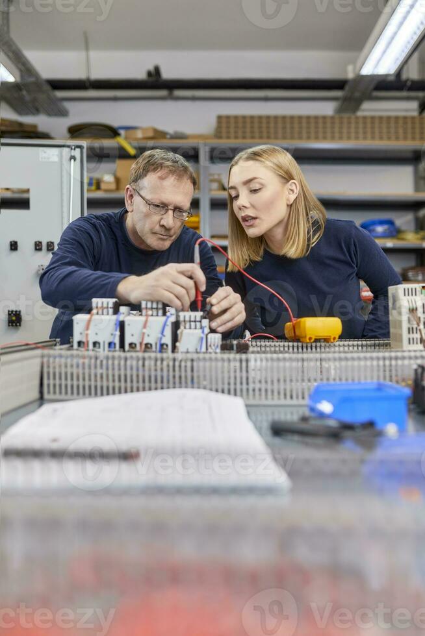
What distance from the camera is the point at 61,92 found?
4.45 meters

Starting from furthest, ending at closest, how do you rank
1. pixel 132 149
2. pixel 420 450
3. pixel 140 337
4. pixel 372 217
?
pixel 372 217, pixel 132 149, pixel 140 337, pixel 420 450

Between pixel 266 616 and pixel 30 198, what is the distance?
3288 mm

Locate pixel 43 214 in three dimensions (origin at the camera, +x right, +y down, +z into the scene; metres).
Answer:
(-1.13, -0.69, 3.24)

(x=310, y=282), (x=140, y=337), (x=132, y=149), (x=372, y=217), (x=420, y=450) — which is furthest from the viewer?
(x=372, y=217)

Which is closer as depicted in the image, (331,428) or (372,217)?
(331,428)

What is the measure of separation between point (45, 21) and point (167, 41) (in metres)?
1.05

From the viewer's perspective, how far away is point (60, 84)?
4.25m

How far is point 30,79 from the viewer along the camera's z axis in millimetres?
3756

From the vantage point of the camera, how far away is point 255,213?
64.7 inches

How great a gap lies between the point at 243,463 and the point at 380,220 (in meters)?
3.86

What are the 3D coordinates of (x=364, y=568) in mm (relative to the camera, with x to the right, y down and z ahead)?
(126, 208, 401)

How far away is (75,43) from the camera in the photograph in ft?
14.3

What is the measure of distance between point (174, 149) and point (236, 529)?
4.06m

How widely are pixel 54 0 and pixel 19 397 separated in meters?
3.85

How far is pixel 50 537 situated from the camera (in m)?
0.40

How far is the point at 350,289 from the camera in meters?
1.73

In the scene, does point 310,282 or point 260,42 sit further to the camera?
point 260,42

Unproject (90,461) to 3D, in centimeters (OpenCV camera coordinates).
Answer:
(-11, 13, 45)

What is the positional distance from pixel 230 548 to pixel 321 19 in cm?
451

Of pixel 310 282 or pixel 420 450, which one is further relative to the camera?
pixel 310 282

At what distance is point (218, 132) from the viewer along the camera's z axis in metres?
3.98

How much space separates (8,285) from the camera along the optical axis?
3.25 meters
